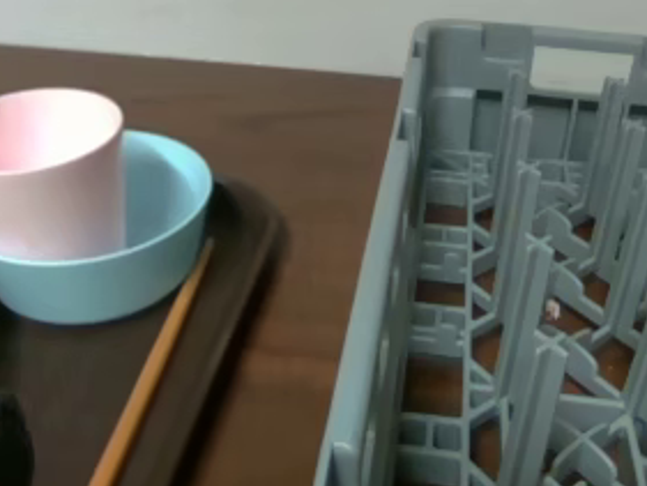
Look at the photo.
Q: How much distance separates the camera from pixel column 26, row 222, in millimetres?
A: 319 mm.
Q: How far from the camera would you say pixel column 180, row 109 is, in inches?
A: 21.8 in.
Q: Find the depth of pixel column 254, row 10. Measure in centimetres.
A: 59.7 cm.
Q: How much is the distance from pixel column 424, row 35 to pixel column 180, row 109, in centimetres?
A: 21.4 cm.
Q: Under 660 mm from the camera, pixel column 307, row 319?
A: Yes.
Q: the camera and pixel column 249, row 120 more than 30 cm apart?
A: Yes.
